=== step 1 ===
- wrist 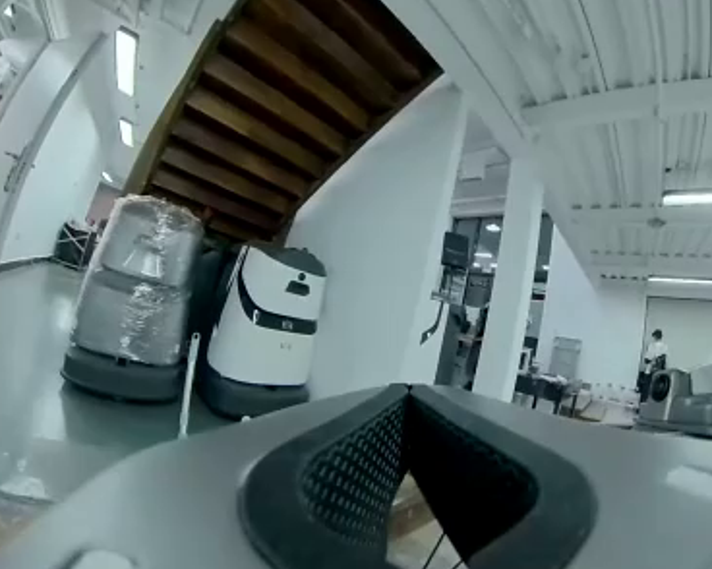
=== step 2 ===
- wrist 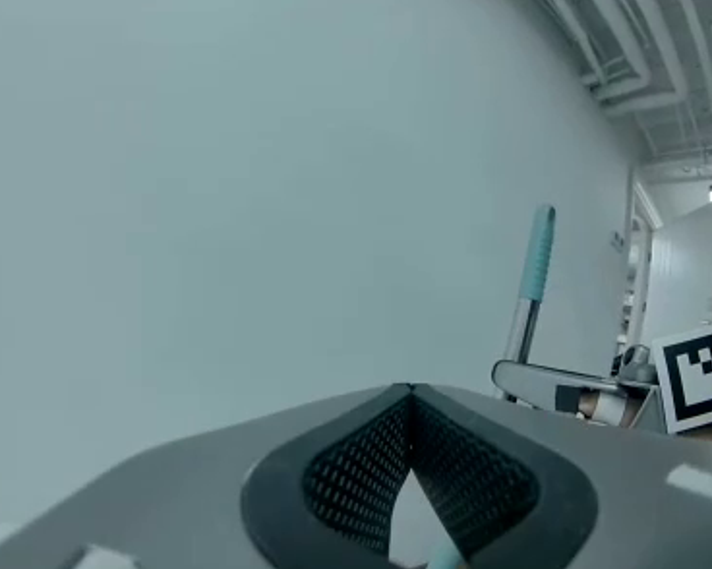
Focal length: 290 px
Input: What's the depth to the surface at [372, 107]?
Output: Estimated at 0.60 m.
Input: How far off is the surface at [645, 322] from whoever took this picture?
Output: 1.71 m, roughly.
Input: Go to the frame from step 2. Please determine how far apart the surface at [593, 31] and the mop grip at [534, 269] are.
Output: Estimated: 1.84 m.
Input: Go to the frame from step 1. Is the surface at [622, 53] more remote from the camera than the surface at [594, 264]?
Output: Nope.
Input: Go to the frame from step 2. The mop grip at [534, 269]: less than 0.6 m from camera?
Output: Yep.
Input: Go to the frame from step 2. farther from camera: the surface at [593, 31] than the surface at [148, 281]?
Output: Yep.
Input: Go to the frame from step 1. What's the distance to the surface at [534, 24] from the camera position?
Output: 1.05 m from the camera.
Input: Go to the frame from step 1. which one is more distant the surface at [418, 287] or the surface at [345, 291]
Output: The surface at [345, 291] is further.
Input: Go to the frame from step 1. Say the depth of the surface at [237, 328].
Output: I'd say 1.66 m.
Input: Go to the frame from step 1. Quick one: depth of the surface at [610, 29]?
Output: Looks like 0.83 m.
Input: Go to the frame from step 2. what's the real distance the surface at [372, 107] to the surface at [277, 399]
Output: 0.67 m
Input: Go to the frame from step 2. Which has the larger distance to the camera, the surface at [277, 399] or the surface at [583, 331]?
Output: The surface at [583, 331] is deeper.
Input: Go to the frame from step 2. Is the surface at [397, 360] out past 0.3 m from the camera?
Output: Yep.
